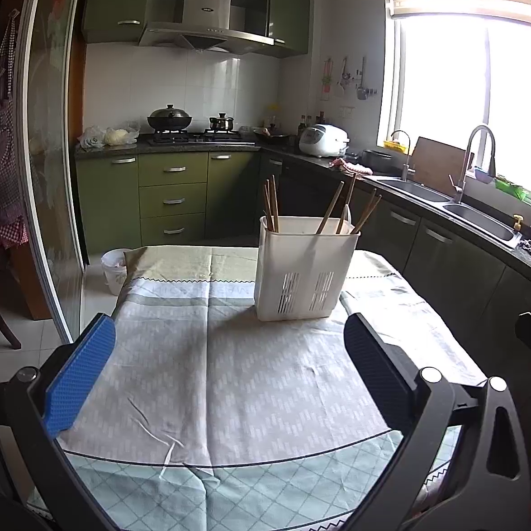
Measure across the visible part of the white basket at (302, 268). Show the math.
Actual size ≈ 16.4 cm
Edge pixels: (304, 318), (308, 217)
Size in the image = √((308 - 304)² + (318 - 217)²) = 101 px
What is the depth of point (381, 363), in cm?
7.8
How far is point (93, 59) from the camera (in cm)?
164.3
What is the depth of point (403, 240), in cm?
99.3
